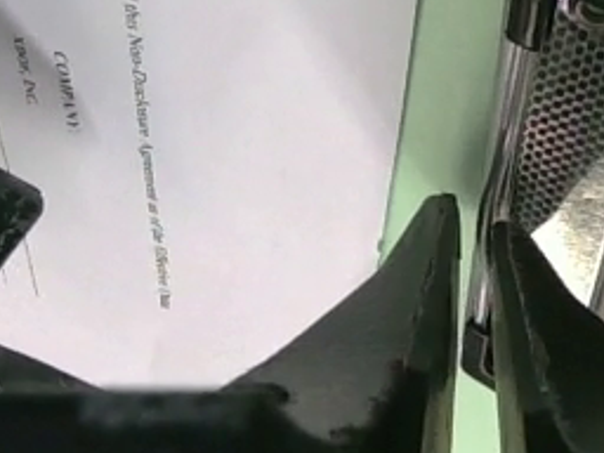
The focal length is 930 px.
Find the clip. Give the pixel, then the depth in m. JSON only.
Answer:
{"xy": [602, 83], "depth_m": 0.111}

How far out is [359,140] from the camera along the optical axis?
5.93 inches

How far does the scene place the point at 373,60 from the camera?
137mm

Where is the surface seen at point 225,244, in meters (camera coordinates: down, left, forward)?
(0.003, 0.014, 0.191)

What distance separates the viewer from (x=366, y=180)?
0.16 metres

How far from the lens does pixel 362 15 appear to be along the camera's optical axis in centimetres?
13.2

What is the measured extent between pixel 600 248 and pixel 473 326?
0.111 ft

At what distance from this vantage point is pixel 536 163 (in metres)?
0.12

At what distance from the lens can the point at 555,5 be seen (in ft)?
0.35

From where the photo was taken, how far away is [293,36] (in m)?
0.14

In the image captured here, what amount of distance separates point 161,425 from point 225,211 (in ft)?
0.48

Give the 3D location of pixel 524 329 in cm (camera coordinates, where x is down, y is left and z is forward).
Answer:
(1.1, -2.4, 9.8)

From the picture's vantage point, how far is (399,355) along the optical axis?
91 mm

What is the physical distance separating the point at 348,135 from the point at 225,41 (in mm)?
25
